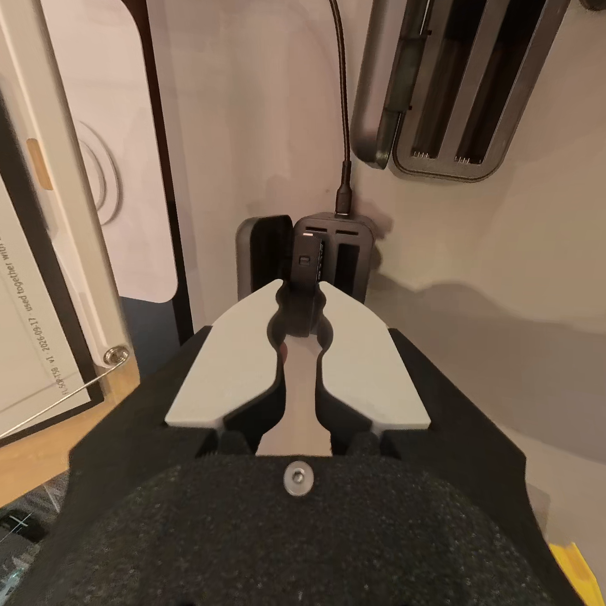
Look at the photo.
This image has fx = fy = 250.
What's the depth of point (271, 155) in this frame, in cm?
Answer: About 18.3 cm.
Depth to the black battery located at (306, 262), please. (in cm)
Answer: About 13.4 cm.
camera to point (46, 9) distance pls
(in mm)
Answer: About 180 mm.
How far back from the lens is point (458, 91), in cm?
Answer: About 10.9 cm.
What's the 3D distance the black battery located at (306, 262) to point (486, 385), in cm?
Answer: About 18.5 cm.
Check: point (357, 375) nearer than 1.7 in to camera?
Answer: No.
